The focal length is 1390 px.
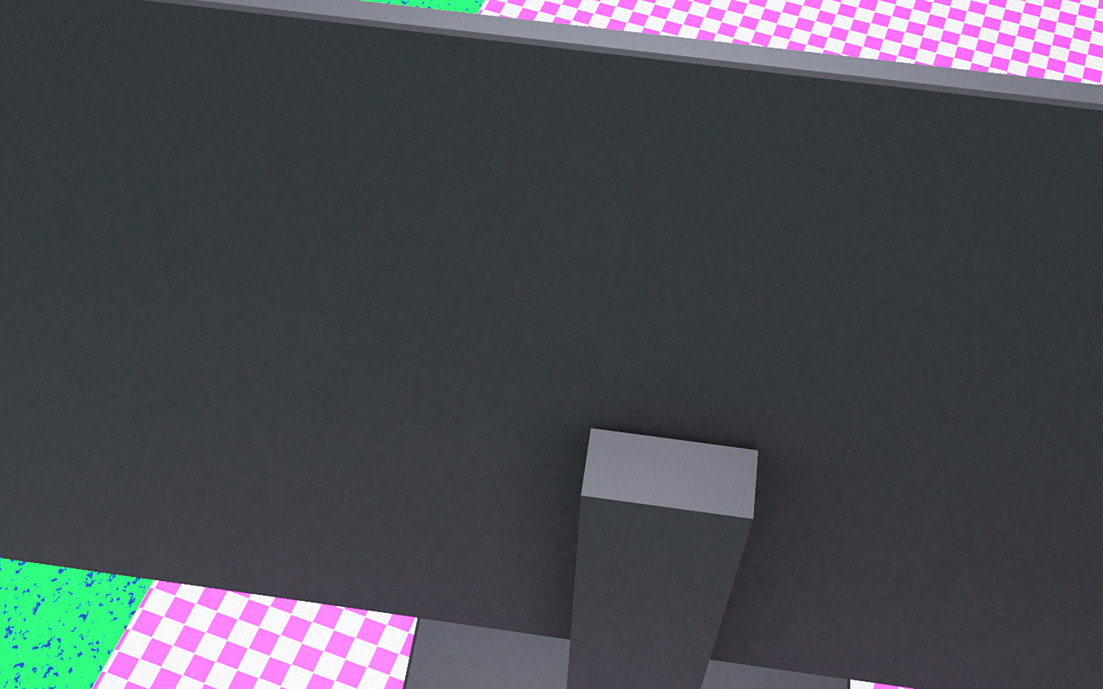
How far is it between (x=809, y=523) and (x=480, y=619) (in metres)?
0.181

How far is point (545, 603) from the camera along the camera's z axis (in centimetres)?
58.7

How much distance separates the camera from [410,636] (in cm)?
71.0

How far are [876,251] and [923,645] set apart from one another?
261 mm

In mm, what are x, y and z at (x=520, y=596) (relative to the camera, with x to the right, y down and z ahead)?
(-13, 106, 585)

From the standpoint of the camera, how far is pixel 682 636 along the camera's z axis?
52.7 cm

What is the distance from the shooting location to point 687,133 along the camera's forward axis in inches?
13.20

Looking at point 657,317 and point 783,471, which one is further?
point 783,471

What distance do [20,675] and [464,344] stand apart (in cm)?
142.2

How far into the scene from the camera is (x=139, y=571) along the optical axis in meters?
0.623

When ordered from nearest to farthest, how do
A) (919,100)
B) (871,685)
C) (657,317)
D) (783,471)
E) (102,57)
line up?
(919,100), (102,57), (657,317), (783,471), (871,685)

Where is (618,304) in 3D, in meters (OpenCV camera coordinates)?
(0.019, -0.012, 0.399)

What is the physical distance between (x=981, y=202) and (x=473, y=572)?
0.297 metres

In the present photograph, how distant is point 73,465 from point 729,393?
268 mm

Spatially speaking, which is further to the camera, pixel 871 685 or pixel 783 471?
pixel 871 685

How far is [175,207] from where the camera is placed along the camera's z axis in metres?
0.391

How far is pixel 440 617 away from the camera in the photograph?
2.023 ft

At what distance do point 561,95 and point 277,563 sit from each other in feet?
1.070

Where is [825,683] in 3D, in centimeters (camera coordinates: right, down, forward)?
(13.6, 16.8, 68.9)

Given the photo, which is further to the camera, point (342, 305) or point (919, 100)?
point (342, 305)

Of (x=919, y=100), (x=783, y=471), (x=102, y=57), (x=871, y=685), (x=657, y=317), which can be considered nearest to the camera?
(x=919, y=100)

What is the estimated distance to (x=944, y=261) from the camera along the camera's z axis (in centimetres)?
36.2

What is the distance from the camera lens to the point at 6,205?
401 mm
